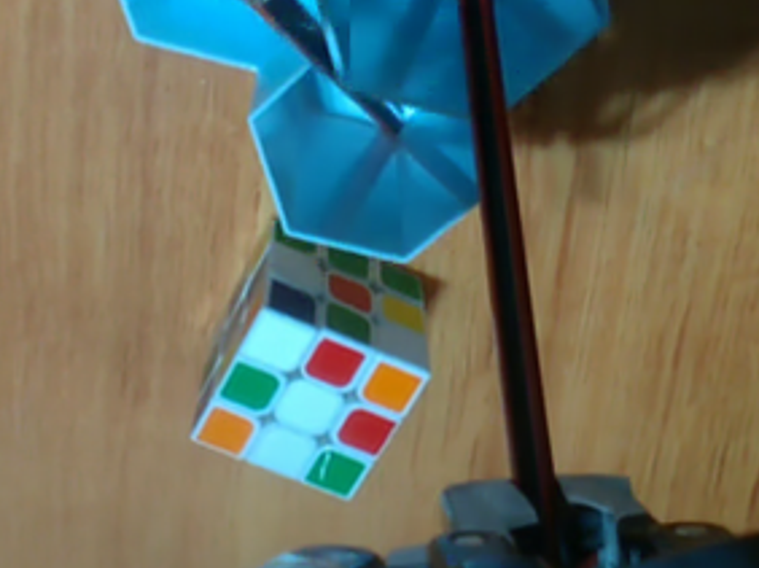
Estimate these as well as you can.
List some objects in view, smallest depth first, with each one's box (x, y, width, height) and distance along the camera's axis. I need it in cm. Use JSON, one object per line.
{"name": "light blue plastic container", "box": [250, 57, 229, 204], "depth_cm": 33.9}
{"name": "rubik's cube", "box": [194, 229, 237, 269], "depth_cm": 35.7}

